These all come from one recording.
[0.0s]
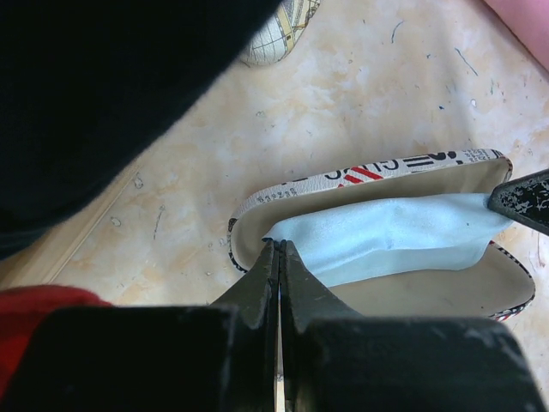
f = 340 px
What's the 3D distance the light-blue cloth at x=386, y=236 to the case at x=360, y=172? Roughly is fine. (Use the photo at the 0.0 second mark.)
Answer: ~3 cm
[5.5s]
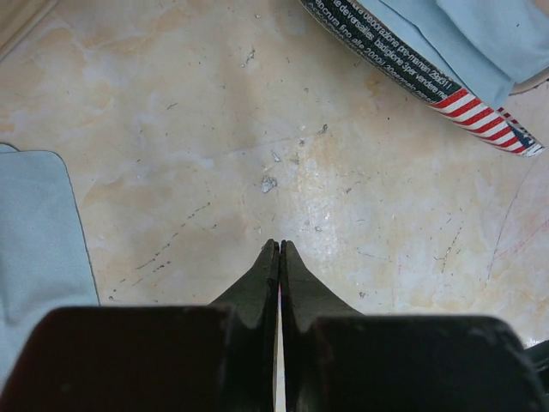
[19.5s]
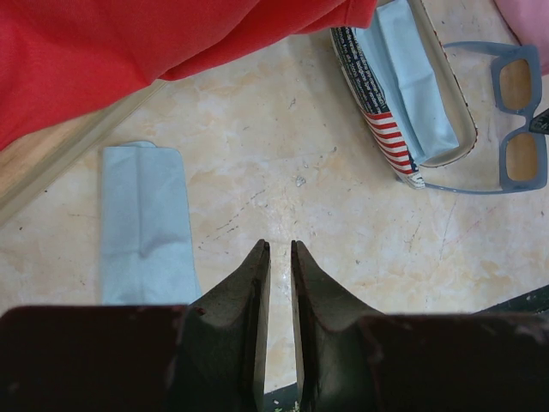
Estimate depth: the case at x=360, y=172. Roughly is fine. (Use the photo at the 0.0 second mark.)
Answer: Looks like 16 cm.
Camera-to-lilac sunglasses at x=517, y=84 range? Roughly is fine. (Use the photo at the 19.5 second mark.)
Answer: Roughly 37 cm.
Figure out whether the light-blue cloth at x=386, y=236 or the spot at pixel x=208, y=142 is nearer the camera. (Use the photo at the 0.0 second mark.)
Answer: Closer: the light-blue cloth at x=386, y=236
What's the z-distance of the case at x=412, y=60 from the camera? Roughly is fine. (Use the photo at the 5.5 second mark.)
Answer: The depth is 14 cm.
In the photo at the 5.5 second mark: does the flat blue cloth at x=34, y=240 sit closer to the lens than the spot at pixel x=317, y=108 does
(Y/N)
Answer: Y.
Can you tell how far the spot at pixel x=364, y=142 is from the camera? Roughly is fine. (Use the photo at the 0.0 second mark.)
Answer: Close to 21 cm.
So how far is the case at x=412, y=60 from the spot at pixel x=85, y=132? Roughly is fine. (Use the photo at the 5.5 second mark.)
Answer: My estimate is 15 cm.
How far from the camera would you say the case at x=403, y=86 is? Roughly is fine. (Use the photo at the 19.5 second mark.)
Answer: Approximately 28 cm.
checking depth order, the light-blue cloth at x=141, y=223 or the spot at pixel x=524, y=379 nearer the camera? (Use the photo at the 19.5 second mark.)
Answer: The spot at pixel x=524, y=379 is the nearer one.
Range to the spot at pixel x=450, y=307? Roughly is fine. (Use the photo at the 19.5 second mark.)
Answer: Somewhere near 34 cm.
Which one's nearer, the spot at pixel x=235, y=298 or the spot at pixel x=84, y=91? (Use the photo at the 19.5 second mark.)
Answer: The spot at pixel x=235, y=298 is closer.
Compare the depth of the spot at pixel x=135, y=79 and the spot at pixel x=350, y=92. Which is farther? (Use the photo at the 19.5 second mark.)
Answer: It's the spot at pixel x=350, y=92.
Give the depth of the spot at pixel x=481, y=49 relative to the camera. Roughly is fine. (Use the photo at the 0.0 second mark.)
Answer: I'd estimate 23 cm.
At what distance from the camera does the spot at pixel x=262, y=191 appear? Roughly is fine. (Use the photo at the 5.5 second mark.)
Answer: Estimated at 18 cm.
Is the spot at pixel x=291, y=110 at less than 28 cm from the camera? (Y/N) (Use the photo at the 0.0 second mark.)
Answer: Y.
